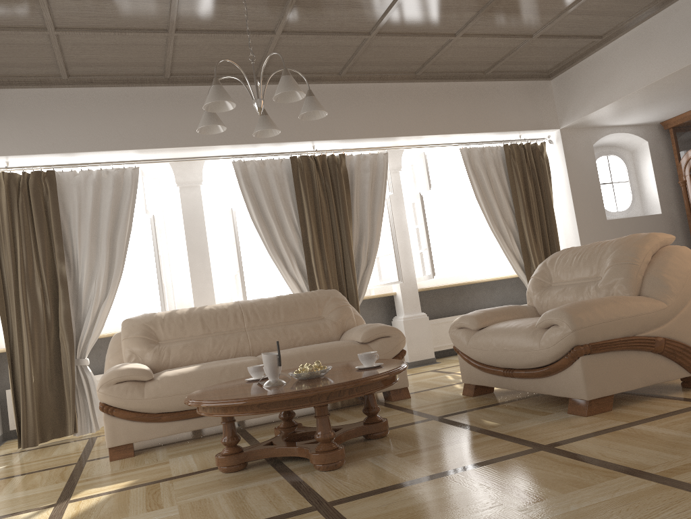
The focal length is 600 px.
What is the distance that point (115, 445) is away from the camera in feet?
12.1

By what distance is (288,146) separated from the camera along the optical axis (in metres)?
5.69

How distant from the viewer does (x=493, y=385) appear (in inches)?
149

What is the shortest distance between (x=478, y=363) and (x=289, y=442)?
57.6 inches

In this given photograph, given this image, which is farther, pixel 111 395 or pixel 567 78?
pixel 567 78

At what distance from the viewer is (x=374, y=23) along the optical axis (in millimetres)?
4750

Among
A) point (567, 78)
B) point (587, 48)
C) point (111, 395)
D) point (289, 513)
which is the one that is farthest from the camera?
point (567, 78)

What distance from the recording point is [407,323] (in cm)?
623

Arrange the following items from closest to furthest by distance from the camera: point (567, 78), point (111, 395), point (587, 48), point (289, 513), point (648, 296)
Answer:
1. point (289, 513)
2. point (648, 296)
3. point (111, 395)
4. point (587, 48)
5. point (567, 78)

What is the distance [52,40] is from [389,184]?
3.32m

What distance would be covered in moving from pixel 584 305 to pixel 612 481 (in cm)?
125

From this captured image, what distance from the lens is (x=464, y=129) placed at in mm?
6172

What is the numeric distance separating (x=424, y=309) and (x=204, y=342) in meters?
3.03

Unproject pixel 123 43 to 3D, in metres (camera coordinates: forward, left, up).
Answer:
(4.46, 1.66, 1.61)

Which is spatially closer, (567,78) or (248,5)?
(248,5)

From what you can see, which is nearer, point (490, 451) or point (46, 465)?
point (490, 451)

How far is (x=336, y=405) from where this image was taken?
4496mm

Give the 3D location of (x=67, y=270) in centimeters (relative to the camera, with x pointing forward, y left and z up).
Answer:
(501, 232, -9)

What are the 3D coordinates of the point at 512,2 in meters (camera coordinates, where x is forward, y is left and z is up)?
(4.74, -1.32, 2.03)

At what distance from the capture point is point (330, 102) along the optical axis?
18.8 ft

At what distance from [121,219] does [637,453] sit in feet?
14.2

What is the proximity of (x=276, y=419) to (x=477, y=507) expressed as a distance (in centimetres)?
248

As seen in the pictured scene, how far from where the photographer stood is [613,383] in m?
3.06
